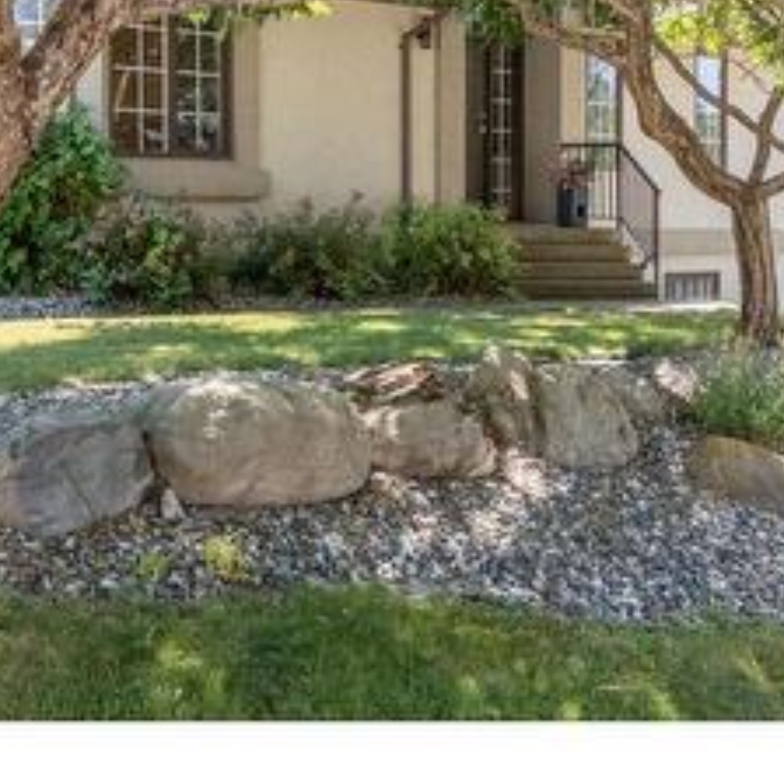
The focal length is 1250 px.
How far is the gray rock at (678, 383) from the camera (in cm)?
666.0
